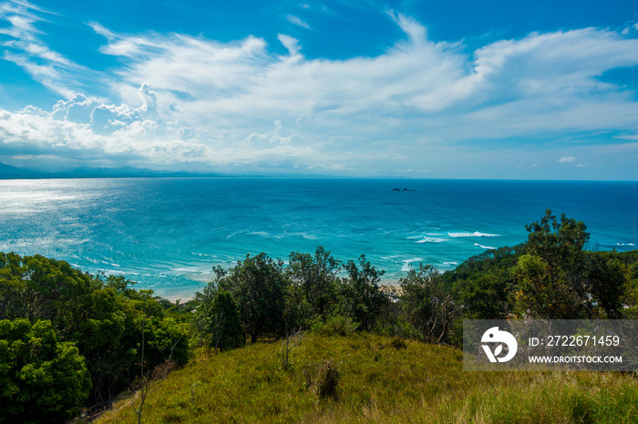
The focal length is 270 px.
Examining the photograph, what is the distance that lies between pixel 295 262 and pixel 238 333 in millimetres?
12581

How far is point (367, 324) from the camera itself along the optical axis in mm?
25016

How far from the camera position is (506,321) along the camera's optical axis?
43.8 feet

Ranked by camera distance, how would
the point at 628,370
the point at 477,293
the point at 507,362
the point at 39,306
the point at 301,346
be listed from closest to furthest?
the point at 628,370 < the point at 507,362 < the point at 301,346 < the point at 39,306 < the point at 477,293

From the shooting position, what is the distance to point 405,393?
8391mm

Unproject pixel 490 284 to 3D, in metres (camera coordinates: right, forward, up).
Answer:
(19.36, 30.27, -8.16)

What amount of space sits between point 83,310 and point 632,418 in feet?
79.1

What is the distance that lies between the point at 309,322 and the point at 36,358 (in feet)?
50.8

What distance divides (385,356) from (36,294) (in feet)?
66.8

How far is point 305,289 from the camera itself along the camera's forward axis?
101ft

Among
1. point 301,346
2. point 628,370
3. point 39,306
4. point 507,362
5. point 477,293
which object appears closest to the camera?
point 628,370

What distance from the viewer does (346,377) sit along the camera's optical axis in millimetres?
9734

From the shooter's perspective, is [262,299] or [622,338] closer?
[622,338]

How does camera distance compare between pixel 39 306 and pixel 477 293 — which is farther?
pixel 477 293

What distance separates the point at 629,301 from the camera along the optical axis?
11.1 metres

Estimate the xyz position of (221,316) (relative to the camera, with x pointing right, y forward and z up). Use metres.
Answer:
(-6.65, 18.39, -7.14)

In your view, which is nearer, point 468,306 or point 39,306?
point 39,306

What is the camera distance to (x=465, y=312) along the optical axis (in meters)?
30.2

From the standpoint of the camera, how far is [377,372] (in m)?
10.1

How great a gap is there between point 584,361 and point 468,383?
214 inches

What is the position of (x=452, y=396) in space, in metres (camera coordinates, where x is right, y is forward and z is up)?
(3.53, 7.09, -4.87)

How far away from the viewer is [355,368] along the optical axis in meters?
10.6

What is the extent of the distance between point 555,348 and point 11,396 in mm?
23649
